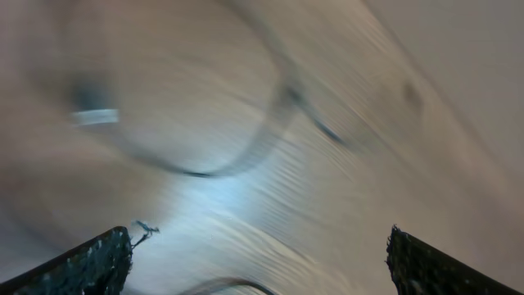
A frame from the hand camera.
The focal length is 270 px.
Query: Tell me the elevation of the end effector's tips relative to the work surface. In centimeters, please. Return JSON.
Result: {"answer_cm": 19.7}
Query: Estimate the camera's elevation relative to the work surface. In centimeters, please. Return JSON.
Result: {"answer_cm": 28.5}
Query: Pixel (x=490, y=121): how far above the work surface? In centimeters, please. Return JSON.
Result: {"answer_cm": 2.5}
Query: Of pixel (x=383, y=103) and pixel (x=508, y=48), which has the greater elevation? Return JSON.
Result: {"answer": "pixel (x=508, y=48)"}
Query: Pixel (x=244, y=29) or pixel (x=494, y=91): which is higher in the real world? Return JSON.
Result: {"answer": "pixel (x=494, y=91)"}
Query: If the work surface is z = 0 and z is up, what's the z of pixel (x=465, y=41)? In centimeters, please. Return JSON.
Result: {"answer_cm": 7.6}
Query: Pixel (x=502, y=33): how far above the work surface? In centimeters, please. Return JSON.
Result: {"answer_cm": 11.6}
